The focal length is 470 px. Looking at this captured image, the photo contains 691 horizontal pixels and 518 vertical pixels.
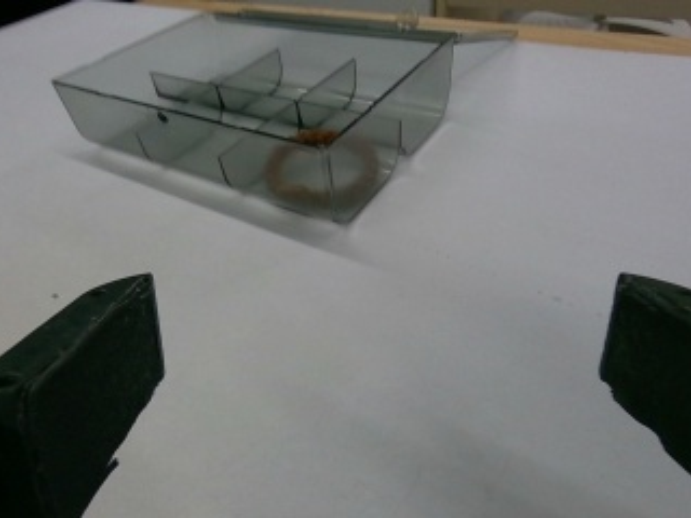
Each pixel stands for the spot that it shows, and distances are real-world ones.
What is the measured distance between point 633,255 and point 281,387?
0.139 metres

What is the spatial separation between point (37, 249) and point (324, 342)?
151 mm

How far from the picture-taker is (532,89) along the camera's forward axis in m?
0.286

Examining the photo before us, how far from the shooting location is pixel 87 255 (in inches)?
8.22

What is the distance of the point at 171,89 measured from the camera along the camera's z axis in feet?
0.964

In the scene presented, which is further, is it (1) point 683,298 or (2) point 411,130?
(2) point 411,130

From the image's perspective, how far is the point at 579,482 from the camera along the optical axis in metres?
0.122

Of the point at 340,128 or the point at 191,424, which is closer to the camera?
the point at 191,424

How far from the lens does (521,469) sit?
0.411 ft

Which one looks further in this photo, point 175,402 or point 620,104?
point 620,104

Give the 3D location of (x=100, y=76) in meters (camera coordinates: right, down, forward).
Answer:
(-0.143, -0.106, 0.269)

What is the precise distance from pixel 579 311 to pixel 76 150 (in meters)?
0.290

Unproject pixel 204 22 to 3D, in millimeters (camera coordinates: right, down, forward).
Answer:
(-96, -161, 316)

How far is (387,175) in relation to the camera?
8.88 inches

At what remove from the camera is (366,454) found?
0.434ft

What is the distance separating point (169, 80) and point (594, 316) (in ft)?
0.882

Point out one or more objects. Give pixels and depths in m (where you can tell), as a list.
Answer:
- box wall [206, 119]: 0.198 m
- ring [320, 171]

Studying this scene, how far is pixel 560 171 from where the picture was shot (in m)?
0.223
